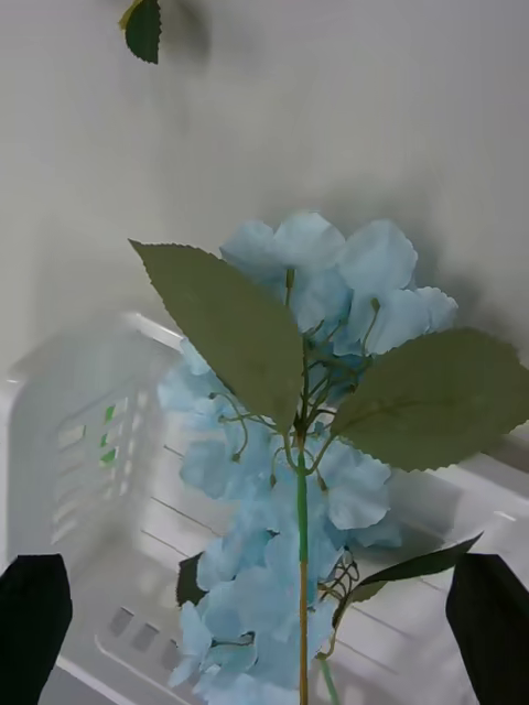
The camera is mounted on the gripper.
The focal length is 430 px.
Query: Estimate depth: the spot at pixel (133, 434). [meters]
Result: Approximately 0.356 m.
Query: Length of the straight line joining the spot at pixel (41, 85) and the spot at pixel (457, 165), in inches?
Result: Roughly 10.4 in in a straight line.
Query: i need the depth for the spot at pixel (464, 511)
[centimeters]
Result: Looks like 28.8 cm.
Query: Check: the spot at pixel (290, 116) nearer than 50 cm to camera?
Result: yes
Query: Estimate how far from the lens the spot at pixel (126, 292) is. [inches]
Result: 12.5 in, roughly.
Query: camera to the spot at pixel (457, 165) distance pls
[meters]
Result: Looks like 0.218 m.
